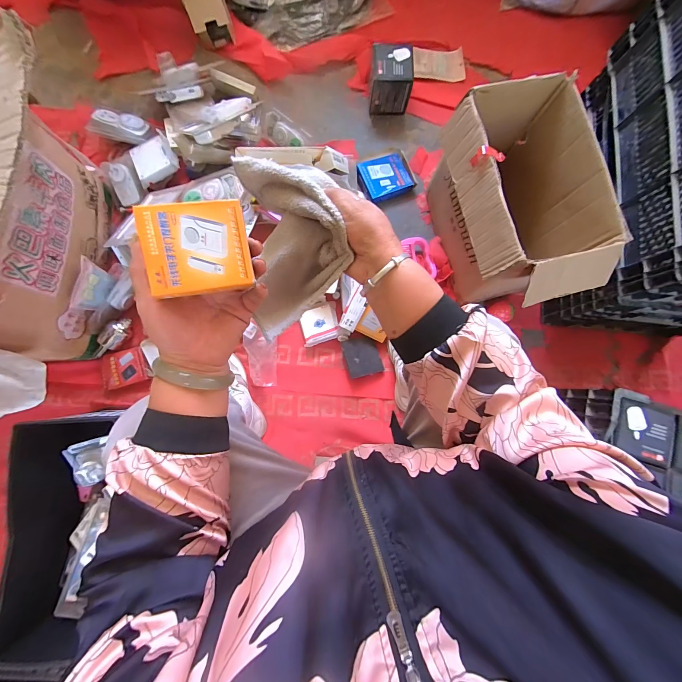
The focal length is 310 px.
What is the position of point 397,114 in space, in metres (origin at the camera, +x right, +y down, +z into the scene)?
(0.175, -0.698, 0.947)

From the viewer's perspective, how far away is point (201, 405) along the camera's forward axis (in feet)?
0.956

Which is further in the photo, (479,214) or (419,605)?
(479,214)

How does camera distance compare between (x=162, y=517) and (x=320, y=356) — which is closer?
(x=162, y=517)

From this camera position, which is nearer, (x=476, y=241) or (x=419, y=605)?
(x=419, y=605)

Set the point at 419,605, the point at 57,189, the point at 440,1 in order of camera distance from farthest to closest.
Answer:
1. the point at 440,1
2. the point at 57,189
3. the point at 419,605

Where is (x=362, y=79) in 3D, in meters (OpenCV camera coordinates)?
(0.068, -0.814, 0.958)

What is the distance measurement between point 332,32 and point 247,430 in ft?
3.969

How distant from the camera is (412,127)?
944 millimetres

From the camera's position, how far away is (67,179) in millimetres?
652

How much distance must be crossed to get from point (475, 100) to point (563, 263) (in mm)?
368

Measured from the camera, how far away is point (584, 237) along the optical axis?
658 millimetres

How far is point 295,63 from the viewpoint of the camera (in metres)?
0.914

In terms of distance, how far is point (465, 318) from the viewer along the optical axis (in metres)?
0.311

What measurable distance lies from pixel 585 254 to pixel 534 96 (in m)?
0.370

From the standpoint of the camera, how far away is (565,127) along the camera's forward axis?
637 millimetres

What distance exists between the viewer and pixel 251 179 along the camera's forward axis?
0.331m

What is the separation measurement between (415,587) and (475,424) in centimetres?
16.4

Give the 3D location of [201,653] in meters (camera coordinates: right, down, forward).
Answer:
(-0.084, 0.189, 0.186)

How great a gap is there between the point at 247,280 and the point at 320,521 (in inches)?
8.53

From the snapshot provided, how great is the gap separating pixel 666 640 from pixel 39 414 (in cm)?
108.0

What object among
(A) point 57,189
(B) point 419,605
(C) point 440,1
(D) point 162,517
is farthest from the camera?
(C) point 440,1

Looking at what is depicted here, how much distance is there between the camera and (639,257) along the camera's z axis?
61.8 centimetres
